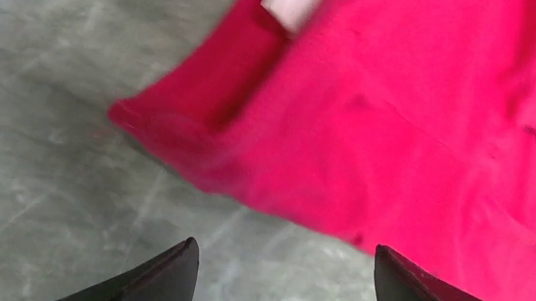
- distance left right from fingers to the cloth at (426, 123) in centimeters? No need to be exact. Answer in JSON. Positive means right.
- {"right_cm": 8}
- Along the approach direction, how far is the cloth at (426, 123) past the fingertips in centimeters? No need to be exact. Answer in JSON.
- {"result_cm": 11}
